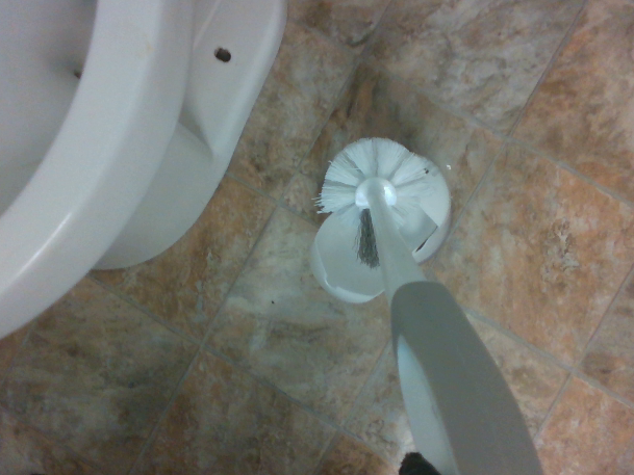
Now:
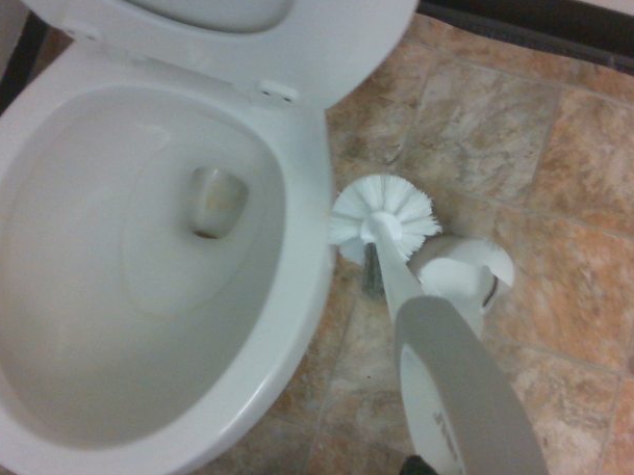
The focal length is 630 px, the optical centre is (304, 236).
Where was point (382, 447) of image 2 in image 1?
[268, 382]
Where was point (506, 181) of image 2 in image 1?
[492, 100]
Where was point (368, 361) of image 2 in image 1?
[275, 283]
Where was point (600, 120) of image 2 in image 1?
[632, 40]
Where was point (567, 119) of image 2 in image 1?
[591, 30]
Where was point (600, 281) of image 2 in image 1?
[576, 249]
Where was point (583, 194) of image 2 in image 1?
[584, 134]
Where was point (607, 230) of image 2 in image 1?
[604, 184]
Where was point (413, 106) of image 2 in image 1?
out of view
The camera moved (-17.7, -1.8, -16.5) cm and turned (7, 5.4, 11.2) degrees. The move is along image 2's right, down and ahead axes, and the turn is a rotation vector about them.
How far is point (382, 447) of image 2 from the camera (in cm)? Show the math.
In image 1: (268, 382)
Lens distortion: small
With the camera's turn undone = (268, 382) rotated by (-7, -5.4, -11.2) degrees = (244, 477)
Parallax in x = 244 - 382 = -138 px
Pixels from centre = 244 - 304 = -60 px
Depth = (focal length × move right - pixels from centre × move ahead) / parallax = (630 × (-17.7) - (-60) × (-16.5)) / (-138) = (-11151 - 990) / (-138) = -12141 / (-138) = 88.0 cm
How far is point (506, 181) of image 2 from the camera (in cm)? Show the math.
In image 1: (492, 100)
Lens distortion: small
With the camera's turn undone = (492, 100) rotated by (-7, -5.4, -11.2) degrees = (405, 154)
Parallax in x = 405 - 506 = -101 px
Pixels from centre = 405 - 304 = 101 px
Depth = (focal length × move right - pixels from centre × move ahead) / parallax = (630 × (-17.7) - 101 × (-16.5)) / (-101) = (-11151 - (-1666.5)) / (-101) = -9484.5 / (-101) = 93.9 cm
